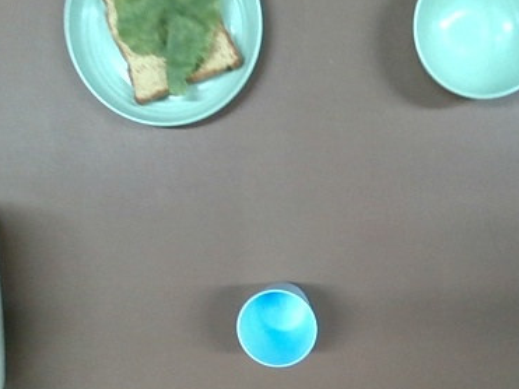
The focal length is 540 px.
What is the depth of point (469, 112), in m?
0.56
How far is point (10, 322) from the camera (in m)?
0.62
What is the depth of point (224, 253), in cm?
59.7
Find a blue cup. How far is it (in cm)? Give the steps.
Location: (277, 329)
Edges: (243, 349), (311, 306)
Span in pixels = √((311 − 243)² + (349 − 306)²) = 80 px
Real span ≈ 8.5 cm
Depth = focal length × real span / span in pixels = 540 × 8.5 / 80 = 57.4 cm
